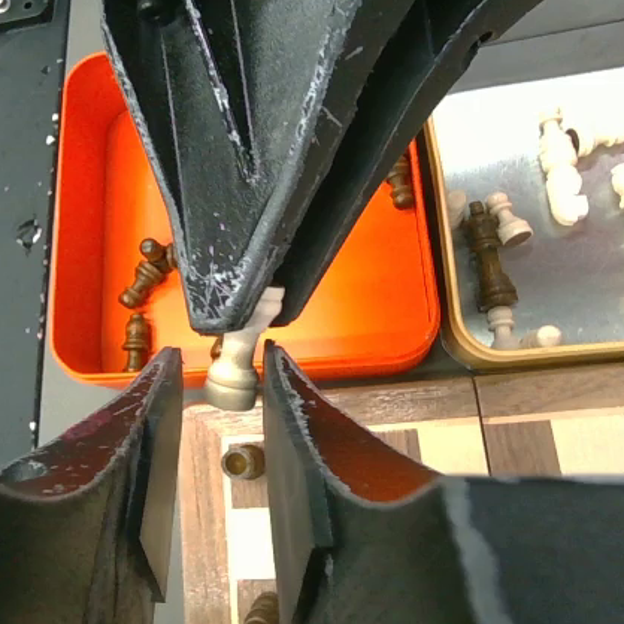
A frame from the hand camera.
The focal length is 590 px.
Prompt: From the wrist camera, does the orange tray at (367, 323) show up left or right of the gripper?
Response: right

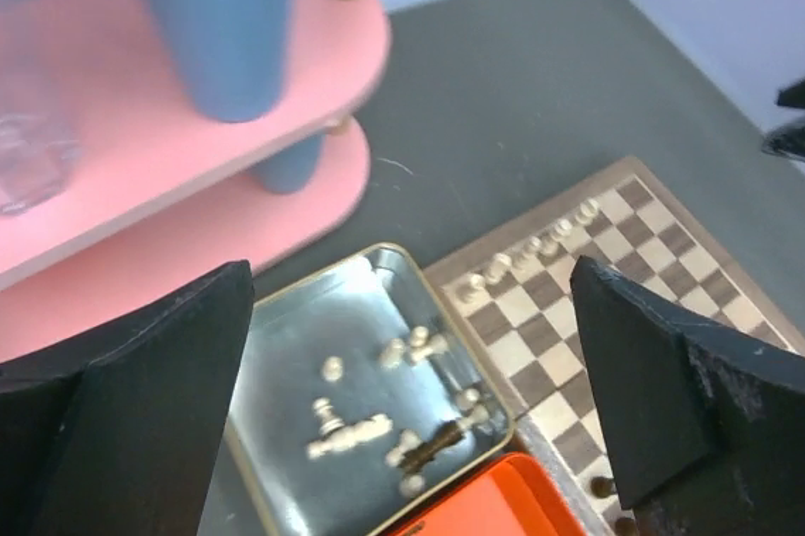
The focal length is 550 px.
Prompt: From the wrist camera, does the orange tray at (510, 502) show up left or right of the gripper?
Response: right

